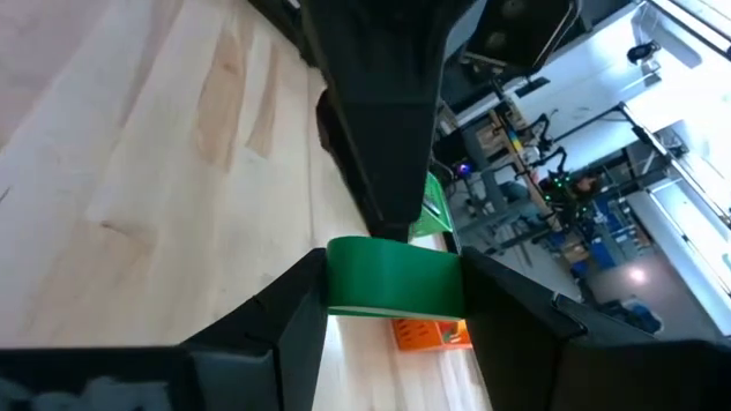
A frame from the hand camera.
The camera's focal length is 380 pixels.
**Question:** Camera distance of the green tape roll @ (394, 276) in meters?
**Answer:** About 0.089 metres.

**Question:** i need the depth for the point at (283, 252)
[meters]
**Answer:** About 0.337 metres.

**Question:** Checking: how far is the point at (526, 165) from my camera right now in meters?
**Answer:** About 3.447 metres.

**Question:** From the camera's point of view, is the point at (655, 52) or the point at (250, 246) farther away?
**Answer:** The point at (655, 52).

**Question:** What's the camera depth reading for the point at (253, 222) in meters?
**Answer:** About 0.326 metres.

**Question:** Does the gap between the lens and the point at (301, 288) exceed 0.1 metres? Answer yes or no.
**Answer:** No.

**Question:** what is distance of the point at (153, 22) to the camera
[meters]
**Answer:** About 0.343 metres.

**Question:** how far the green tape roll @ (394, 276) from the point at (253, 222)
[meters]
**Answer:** About 0.259 metres.

